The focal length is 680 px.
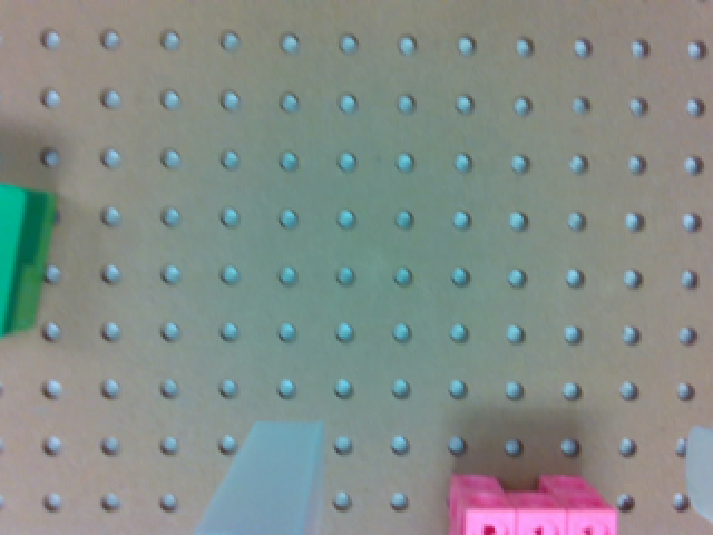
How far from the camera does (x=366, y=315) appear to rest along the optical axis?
30.0 cm

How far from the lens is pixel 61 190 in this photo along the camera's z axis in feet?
0.968

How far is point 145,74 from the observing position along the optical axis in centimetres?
29.4

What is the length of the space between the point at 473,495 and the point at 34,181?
22.6 cm

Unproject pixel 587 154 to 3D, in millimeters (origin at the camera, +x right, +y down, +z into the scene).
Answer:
(100, -49, 300)

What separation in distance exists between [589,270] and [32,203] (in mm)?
234

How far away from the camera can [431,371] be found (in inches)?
11.90

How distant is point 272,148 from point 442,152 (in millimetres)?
74

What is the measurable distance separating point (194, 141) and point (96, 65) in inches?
2.03

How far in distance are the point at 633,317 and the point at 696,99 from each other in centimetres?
9.9

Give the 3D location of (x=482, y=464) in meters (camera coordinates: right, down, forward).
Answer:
(0.055, 0.088, 0.305)

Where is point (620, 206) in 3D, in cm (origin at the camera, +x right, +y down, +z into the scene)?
(11.5, -2.7, 30.1)

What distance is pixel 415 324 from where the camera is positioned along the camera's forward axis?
301 mm

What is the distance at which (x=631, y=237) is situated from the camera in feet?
0.990

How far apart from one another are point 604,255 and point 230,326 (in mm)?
167

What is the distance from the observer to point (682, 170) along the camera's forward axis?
0.988ft

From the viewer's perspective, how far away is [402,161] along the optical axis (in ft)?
0.983

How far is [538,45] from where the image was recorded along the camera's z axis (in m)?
0.297
